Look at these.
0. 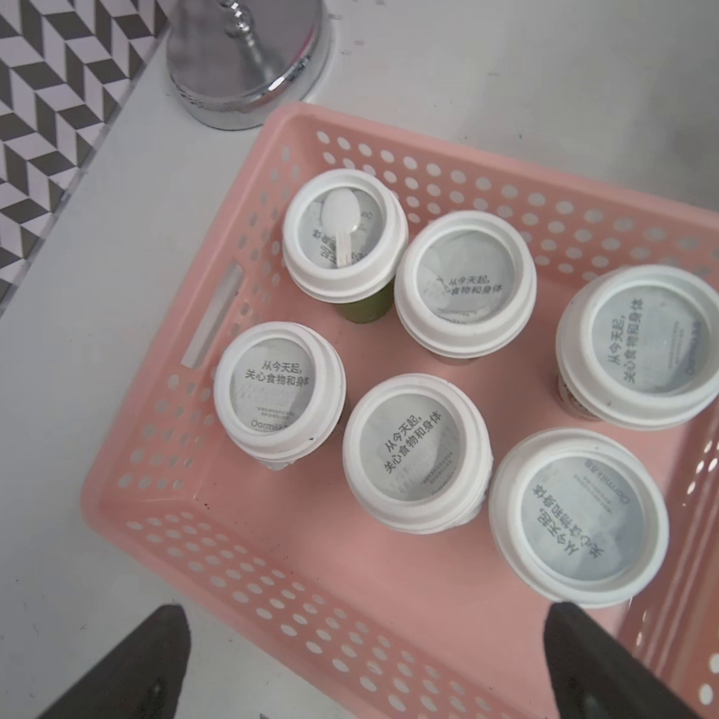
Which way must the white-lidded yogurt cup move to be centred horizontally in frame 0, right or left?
left
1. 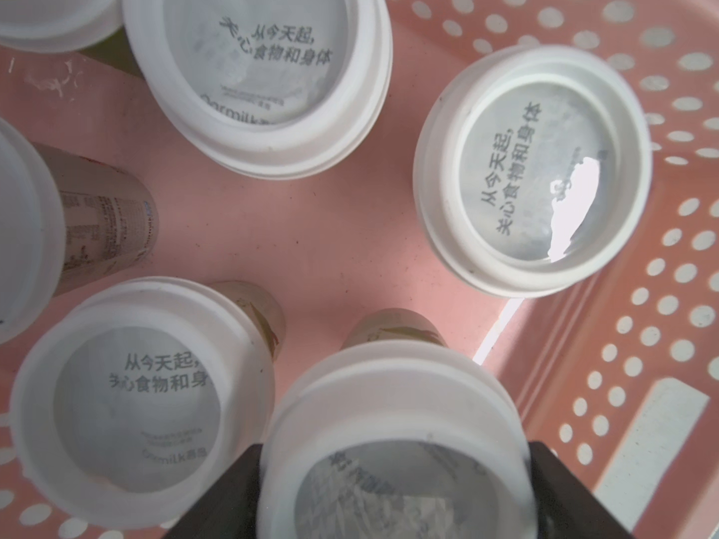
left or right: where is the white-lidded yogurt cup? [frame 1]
right
